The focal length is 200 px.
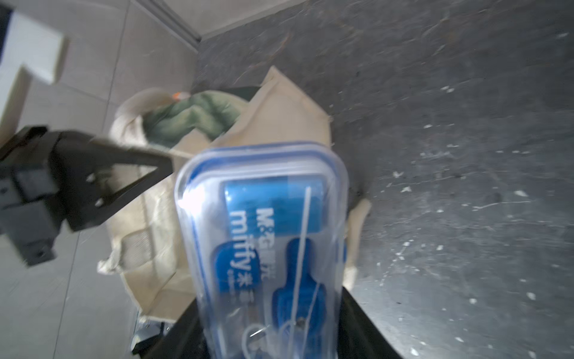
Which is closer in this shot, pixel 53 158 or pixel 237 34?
pixel 53 158

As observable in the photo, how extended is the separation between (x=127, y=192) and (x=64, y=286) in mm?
560

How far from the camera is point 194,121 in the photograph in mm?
178

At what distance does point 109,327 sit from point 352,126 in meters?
0.825

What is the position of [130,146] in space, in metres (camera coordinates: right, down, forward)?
(-0.123, -0.026, 0.168)

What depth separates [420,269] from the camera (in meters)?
0.276

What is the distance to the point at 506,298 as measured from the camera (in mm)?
231

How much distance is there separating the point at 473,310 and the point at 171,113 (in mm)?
395

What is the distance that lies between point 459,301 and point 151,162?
38.2 centimetres

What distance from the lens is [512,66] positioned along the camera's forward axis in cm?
25.3

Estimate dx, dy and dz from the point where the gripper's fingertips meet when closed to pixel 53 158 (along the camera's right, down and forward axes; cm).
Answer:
(-14.5, -6.3, 3.4)

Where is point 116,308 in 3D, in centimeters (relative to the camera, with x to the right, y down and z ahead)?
(-47.6, 35.4, 59.3)

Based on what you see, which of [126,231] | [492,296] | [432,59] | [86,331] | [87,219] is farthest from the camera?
[86,331]

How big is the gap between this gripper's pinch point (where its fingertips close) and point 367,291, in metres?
0.274

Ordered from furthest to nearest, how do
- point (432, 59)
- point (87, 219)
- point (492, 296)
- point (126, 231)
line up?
1. point (432, 59)
2. point (492, 296)
3. point (126, 231)
4. point (87, 219)

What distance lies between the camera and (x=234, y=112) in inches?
7.99

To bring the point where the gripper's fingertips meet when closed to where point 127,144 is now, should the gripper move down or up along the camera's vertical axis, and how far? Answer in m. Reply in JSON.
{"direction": "up", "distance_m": 0.074}

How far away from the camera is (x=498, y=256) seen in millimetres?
239

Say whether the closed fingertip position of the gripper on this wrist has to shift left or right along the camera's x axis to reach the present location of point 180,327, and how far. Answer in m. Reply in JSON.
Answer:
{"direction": "left", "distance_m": 0.029}

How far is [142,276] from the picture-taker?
0.718 feet

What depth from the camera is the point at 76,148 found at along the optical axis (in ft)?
0.458

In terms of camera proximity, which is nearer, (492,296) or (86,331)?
(492,296)

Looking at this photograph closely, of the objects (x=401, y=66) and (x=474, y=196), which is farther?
(x=401, y=66)

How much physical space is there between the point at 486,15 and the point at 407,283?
1.178 feet

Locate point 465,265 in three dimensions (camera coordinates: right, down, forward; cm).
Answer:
(23.7, 10.1, 25.3)

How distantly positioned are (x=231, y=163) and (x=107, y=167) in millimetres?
165

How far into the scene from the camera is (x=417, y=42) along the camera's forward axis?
12.35 inches
